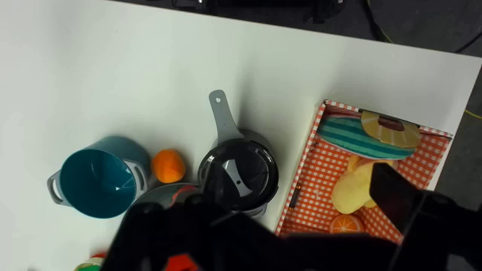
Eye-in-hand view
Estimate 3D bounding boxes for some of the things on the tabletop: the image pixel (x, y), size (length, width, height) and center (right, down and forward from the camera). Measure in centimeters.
1. orange toy fruit: [167, 166], [5.0, 4.8, 4.4], [-11.9, 4.8, 46.2] cm

